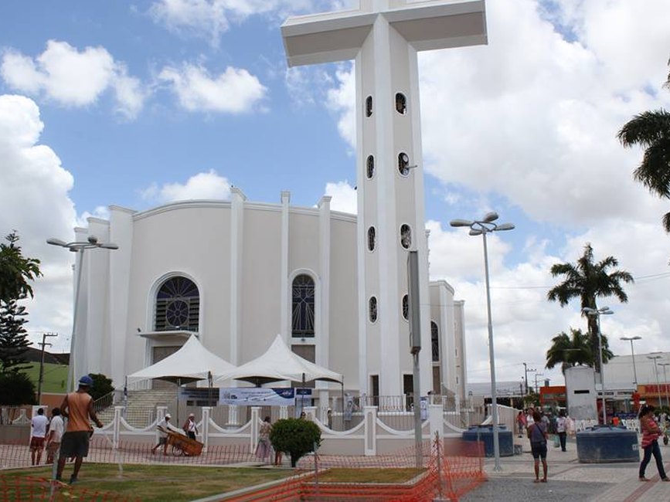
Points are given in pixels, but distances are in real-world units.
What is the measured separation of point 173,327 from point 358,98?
47.1 feet

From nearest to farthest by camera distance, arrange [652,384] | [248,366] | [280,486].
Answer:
[280,486] < [248,366] < [652,384]

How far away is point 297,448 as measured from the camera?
51.6 feet

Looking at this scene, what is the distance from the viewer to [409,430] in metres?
23.2

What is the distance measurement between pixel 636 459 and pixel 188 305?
23.7 m

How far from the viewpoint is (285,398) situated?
2452cm

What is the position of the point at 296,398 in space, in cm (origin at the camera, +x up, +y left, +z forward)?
(-504, 132, 2562)

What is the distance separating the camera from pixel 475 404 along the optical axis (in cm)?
3411

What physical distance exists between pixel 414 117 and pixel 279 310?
37.5 ft

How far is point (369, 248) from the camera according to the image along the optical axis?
103ft

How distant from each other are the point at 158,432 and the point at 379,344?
1082cm

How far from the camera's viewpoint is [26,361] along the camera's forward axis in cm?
4881

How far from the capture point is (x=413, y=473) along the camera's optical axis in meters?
12.4

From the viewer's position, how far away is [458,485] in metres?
13.0

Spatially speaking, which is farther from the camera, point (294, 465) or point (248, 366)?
point (248, 366)

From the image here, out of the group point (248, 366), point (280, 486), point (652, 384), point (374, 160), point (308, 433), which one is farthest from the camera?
point (652, 384)

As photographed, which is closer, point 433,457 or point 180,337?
point 433,457

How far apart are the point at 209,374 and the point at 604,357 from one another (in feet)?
176

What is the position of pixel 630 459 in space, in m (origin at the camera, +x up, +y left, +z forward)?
(-5.09, -7.23, 18.42)

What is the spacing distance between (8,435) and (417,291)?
1920 centimetres

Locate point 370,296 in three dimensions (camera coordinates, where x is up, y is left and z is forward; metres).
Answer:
(-1.86, -1.46, 30.81)

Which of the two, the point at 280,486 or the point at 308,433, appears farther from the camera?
the point at 308,433

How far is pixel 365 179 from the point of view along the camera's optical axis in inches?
1263
